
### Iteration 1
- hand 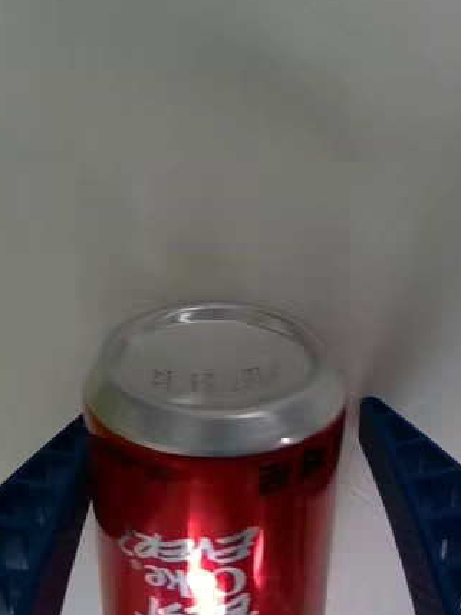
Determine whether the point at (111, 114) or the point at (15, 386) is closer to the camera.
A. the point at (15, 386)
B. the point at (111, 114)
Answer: B
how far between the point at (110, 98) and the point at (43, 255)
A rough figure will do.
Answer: 4 centimeters

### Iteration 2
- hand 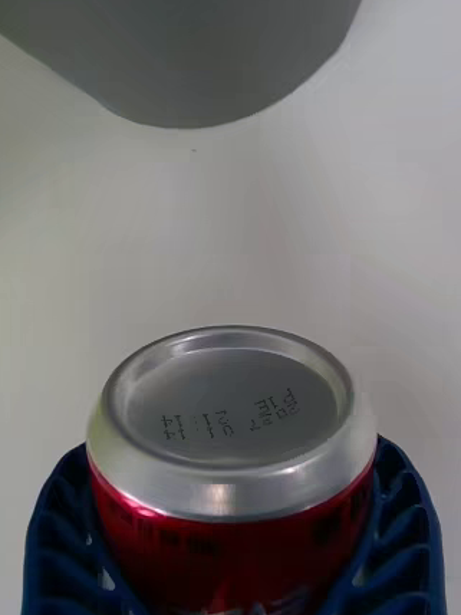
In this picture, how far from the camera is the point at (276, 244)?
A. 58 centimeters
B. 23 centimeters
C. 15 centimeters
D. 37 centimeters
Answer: B
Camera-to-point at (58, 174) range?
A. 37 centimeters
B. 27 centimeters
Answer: B
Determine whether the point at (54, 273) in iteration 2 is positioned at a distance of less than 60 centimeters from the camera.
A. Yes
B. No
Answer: A
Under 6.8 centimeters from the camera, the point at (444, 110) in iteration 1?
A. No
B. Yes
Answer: A
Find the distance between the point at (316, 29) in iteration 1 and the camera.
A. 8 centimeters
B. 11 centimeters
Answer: B
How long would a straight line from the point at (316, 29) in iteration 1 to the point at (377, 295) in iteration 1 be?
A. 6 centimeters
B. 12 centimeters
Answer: A
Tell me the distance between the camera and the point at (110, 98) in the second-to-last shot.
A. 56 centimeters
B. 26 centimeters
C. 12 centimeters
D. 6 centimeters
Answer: C
